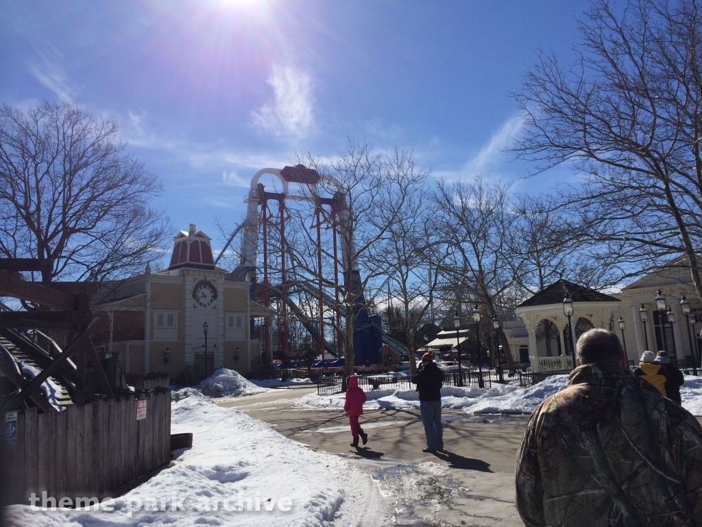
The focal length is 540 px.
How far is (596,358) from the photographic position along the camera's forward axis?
9.31 feet

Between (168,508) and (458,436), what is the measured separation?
24.0 ft

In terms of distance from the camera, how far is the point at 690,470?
2.44 meters

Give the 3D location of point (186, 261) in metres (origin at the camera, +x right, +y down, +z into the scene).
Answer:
(-12.82, -0.19, 42.38)

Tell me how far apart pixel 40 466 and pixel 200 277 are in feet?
122

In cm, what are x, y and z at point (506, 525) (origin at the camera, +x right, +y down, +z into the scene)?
(160, 269, 560)

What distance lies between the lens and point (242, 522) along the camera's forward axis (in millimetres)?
5246

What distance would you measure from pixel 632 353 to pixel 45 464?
34414 millimetres

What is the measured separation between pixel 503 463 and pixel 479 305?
76.0 ft

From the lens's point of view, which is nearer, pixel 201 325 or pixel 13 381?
pixel 13 381

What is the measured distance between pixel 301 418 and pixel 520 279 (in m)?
19.9

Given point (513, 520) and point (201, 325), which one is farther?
point (201, 325)

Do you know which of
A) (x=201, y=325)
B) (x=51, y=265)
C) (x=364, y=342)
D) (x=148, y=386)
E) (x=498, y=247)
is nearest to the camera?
(x=51, y=265)

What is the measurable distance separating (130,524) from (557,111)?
1258 centimetres

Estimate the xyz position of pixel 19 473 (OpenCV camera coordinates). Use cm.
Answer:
(-340, 215, 559)

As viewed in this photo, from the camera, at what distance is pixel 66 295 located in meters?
8.51

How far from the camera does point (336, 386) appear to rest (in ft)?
92.1

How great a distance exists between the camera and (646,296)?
32.4 metres

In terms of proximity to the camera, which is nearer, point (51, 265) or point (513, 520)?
point (513, 520)

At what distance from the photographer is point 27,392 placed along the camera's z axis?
7.25 m

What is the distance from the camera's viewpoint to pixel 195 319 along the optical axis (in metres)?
41.6

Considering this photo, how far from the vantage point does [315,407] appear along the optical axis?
2025 cm

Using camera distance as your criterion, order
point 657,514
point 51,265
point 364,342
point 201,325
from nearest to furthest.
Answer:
1. point 657,514
2. point 51,265
3. point 201,325
4. point 364,342
